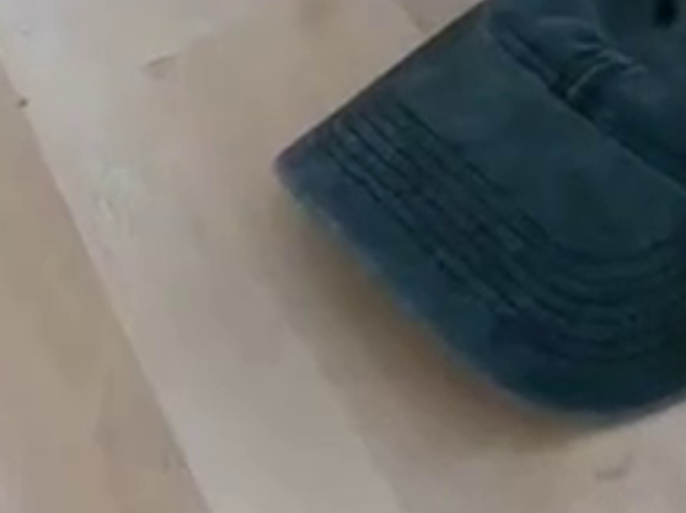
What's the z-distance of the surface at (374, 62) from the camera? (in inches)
Close to 14.7 in.
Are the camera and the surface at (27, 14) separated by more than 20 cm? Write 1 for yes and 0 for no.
1
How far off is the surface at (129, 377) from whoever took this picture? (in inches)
Maybe 11.8 in.
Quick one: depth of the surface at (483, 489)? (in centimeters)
It's about 26.8 cm away.
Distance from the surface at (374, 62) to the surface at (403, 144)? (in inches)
Approximately 3.3 in.
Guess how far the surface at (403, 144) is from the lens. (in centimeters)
It's 30.0 cm away.
